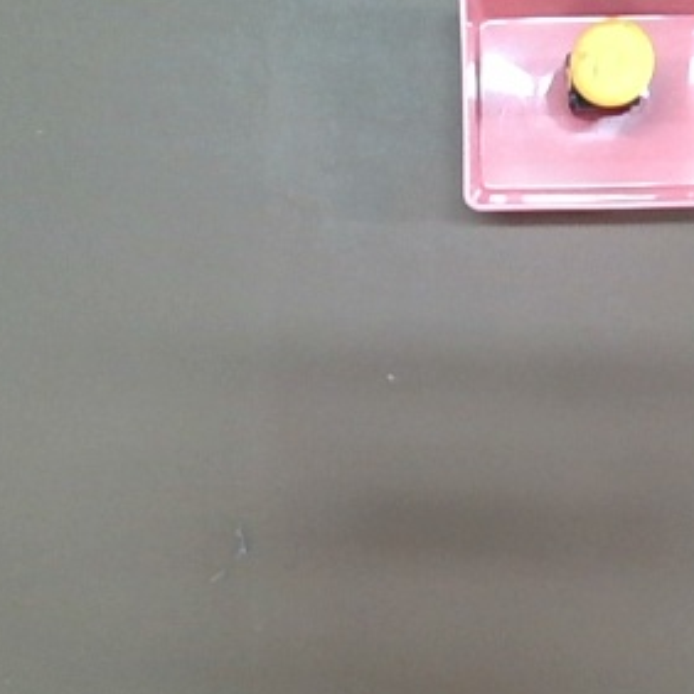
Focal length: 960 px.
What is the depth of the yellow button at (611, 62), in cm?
41.9
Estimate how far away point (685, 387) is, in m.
0.558
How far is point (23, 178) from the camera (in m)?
0.534
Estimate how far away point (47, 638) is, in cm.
60.1
